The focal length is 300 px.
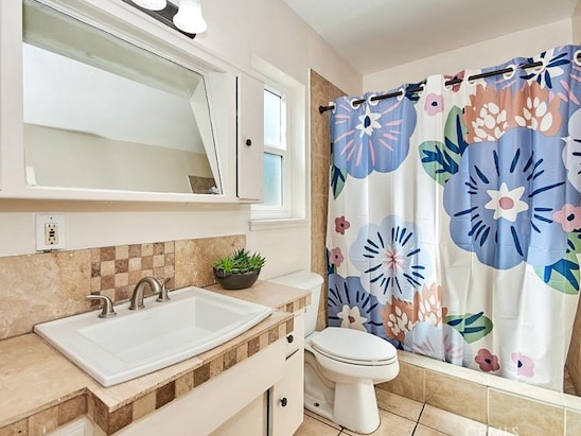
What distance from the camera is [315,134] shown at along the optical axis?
85.6 inches

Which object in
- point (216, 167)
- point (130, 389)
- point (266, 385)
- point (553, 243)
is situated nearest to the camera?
point (130, 389)

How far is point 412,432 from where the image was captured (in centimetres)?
159

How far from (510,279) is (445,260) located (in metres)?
0.31

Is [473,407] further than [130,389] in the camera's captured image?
Yes

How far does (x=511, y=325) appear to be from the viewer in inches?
67.0

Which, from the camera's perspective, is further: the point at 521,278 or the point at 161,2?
the point at 521,278

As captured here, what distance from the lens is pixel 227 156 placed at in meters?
1.31

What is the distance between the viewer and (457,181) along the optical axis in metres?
1.82

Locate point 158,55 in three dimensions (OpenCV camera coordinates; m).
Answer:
(-0.51, -0.62, 1.10)

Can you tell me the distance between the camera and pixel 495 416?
1.64 meters

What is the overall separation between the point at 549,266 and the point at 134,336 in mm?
1936

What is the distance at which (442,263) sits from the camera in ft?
6.10

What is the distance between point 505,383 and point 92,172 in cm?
220

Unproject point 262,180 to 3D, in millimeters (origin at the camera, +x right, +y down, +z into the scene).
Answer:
(-145, -188, 1485)

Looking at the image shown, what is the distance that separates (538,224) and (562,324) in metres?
0.50

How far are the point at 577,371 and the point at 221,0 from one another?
108 inches

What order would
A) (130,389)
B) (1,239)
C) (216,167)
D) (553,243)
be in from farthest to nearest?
(553,243), (216,167), (1,239), (130,389)

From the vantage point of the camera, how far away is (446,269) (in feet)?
6.08

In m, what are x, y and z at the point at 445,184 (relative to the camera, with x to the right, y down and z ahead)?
(0.93, -0.21, 1.85)

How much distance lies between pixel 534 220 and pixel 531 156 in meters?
0.34

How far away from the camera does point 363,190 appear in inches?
83.1
